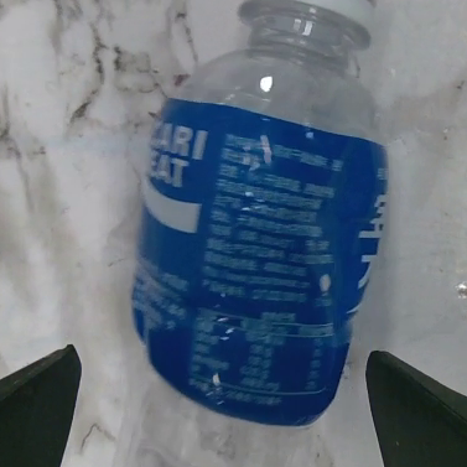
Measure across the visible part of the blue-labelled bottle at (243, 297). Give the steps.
Physical size ≈ 5.4 cm
Edges: (136, 282), (354, 314)
Apparent size = √((354 − 136)² + (314 − 282)²) = 220 px
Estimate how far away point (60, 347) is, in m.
0.191
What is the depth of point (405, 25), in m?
0.139
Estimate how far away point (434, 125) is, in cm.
14.6
